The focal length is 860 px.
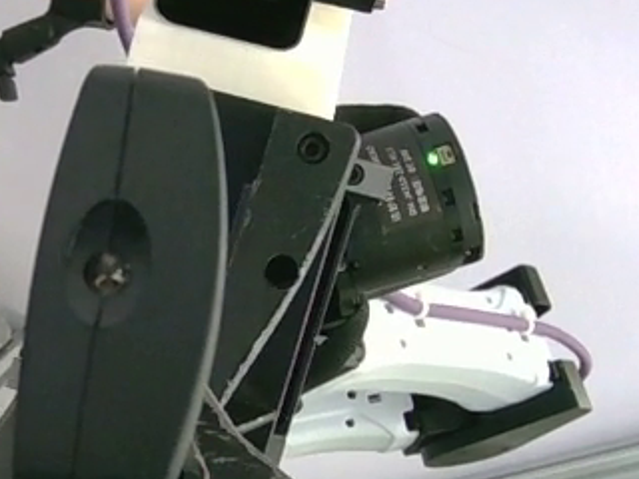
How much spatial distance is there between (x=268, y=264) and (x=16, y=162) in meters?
0.668

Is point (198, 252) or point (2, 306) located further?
point (2, 306)

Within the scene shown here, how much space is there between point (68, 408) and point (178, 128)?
2.6cm

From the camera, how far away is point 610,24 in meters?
0.817

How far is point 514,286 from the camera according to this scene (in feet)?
1.789

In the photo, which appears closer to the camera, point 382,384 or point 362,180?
point 362,180

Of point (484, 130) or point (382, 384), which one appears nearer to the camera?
point (382, 384)

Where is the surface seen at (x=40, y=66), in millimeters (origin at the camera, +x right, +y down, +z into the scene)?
(-269, -169, 805)

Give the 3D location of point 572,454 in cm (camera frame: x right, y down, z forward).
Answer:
(23.9, 21.1, 90.5)

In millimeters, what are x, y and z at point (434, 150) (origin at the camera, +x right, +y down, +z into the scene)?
(37, -30, 310)

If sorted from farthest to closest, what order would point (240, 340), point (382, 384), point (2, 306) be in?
point (2, 306) > point (382, 384) > point (240, 340)

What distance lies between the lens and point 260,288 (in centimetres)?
20.1

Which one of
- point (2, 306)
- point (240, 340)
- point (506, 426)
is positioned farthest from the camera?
point (2, 306)

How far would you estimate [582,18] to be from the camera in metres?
0.815

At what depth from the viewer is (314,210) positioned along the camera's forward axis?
0.695 feet

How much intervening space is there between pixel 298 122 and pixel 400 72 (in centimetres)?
62.0

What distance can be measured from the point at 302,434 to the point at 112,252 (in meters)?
0.497

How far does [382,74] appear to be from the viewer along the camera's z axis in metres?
0.821

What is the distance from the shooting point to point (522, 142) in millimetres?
837

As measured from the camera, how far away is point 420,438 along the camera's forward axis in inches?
22.31

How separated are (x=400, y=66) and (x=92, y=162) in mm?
768

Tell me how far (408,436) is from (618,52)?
0.432 metres

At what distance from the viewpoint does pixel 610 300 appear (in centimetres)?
87.1
